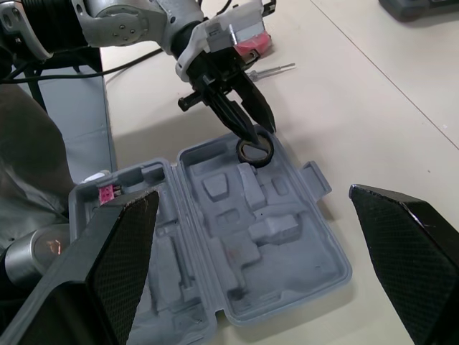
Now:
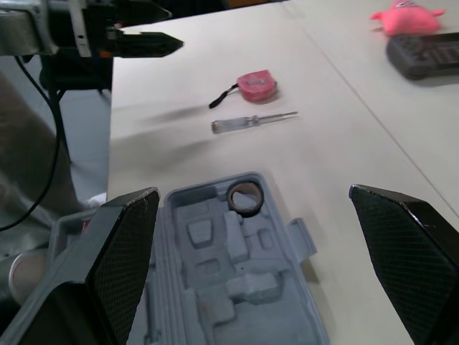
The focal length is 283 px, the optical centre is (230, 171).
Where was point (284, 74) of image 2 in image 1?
[277, 27]
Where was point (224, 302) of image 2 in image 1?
[249, 245]
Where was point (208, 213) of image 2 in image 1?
[221, 167]
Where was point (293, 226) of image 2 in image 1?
[306, 169]
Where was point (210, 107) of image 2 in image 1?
hidden
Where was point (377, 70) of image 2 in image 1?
[370, 15]
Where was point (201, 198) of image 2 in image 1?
[212, 155]
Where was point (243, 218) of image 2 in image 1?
[256, 168]
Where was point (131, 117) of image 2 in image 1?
[127, 84]
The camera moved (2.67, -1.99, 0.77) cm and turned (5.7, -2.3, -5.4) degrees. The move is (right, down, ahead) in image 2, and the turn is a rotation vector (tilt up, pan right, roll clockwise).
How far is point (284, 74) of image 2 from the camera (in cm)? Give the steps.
Same point in image 1: (277, 27)
Lens distortion: small
Corrected for the turn = (277, 27) rotated by (-5.7, 2.3, 5.4) degrees = (298, 65)
Shift in x = 298 - 284 = 14 px
Pixels from centre = 298 - 230 = 68 px
Depth = (focal length * move right - pixels from centre * move ahead) / shift = (283 * 2.67 - 68 * 0.77) / 14 = (755.61 - 52.36) / 14 = 703.25 / 14 = 50.2 cm
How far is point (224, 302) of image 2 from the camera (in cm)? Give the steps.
Same point in image 1: (249, 245)
Lens distortion: small
Corrected for the turn = (249, 245) rotated by (-5.7, 2.3, 5.4) degrees = (253, 278)
Shift in x = 253 - 224 = 29 px
Pixels from centre = 253 - 230 = 23 px
Depth = (focal length * move right - pixels from centre * move ahead) / shift = (283 * 2.67 - 23 * 0.77) / 29 = (755.61 - 17.71) / 29 = 737.9 / 29 = 25.4 cm
